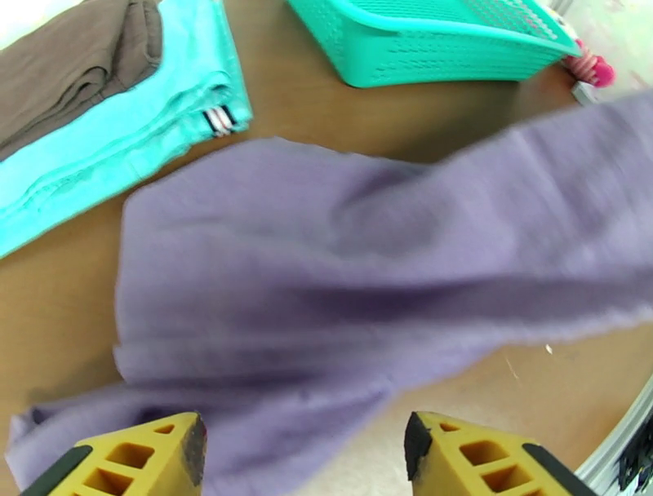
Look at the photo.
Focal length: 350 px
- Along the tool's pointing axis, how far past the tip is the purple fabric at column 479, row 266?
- Looks like 0.076 meters.
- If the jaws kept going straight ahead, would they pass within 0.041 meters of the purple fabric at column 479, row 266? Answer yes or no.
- No
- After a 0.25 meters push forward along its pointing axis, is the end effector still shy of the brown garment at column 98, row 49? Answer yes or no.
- No
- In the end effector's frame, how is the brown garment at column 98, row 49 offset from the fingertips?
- Using the gripper's own axes, the move from the fingertips to the brown garment at column 98, row 49 is 0.171 meters left, 0.144 meters up and 0.187 meters forward.
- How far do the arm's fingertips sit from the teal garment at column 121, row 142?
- roughly 0.223 meters
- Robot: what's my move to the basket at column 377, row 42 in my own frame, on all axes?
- 0.046 meters right, 0.127 meters up and 0.196 meters forward, relative to the hand.
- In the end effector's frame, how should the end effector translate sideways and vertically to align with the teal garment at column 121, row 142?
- The in-plane displacement from the gripper axis to the teal garment at column 121, row 142 amounts to 0.138 meters left and 0.063 meters up.
